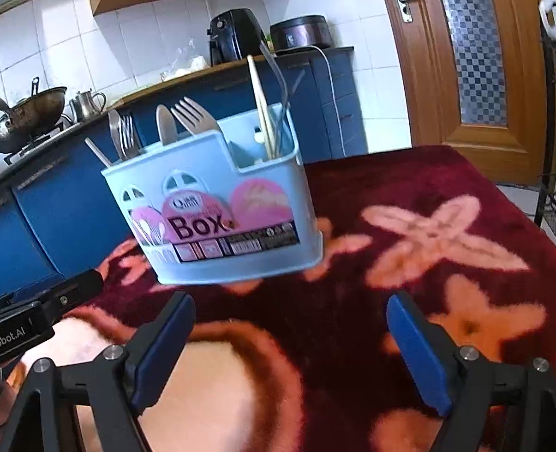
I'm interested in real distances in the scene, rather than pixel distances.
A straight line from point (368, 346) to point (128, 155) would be 29 centimetres long.
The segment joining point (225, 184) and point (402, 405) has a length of 20 centimetres.
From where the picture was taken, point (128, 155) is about 28 centimetres away.
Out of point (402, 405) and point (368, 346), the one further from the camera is point (368, 346).
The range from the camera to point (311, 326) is 19 centimetres.
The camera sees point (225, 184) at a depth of 22 centimetres.
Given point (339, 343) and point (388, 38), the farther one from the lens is point (388, 38).
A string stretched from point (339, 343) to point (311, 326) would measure 3 centimetres.
